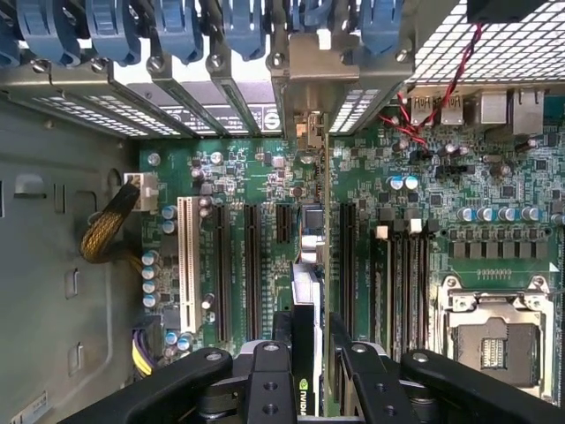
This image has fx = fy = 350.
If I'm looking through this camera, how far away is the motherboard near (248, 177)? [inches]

Approximately 8.8 in.

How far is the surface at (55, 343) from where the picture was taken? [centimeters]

Approximately 15.8 cm.

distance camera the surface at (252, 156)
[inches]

Approximately 8.8 in.

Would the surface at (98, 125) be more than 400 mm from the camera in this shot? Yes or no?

No.

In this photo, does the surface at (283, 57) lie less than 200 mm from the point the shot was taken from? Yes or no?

Yes.

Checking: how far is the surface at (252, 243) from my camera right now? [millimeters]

Approximately 222 mm.

